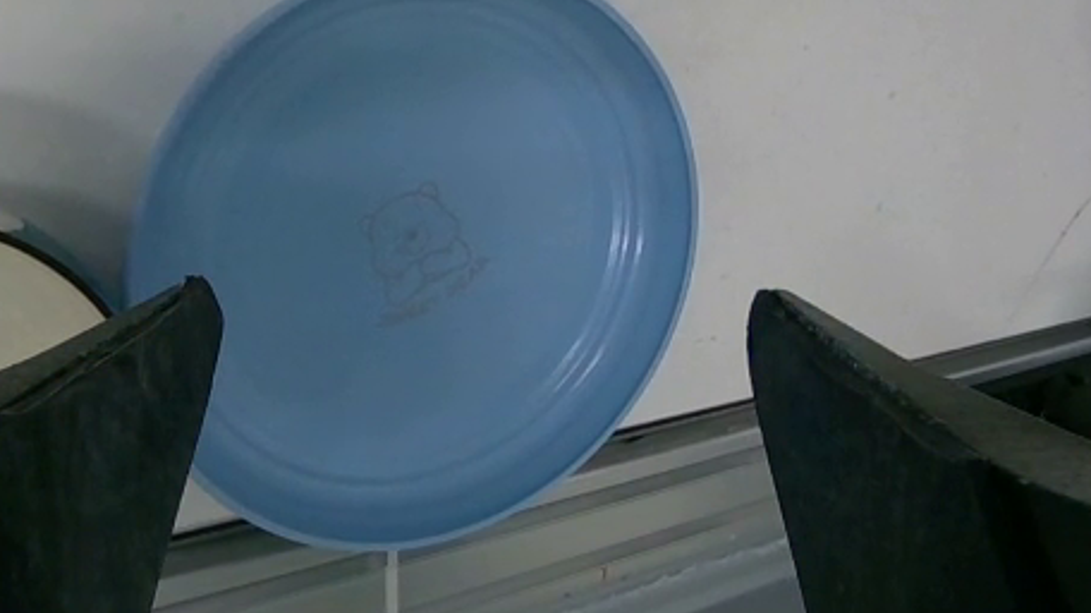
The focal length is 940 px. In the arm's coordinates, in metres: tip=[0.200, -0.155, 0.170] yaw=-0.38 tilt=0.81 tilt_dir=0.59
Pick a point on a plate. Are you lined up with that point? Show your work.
Plate: pixel (427, 180)
Where the gripper would land, going straight down: (237, 145)
Offset right in the picture: about 0.063 m
Offset up in the picture: about -0.019 m
Picture right, in the arm's axes = (cos(yaw), sin(yaw)) = (cos(-0.38), sin(-0.38)) = (0.929, -0.371)
Picture up, in the arm's axes = (-sin(yaw), cos(yaw)) = (0.371, 0.929)
Move = offset right * picture right + offset up * picture up = 0.063 * (0.929, -0.371) + (-0.019) * (0.371, 0.929) = (0.051, -0.041) m
Goal = tip + move = (0.200, -0.155) + (0.051, -0.041) = (0.251, -0.196) m
Length of the move = sqrt(0.051^2 + (-0.041)^2) = 0.065 m
Lined up (within 0.02 m)? 0.065 >= 0.02, so no
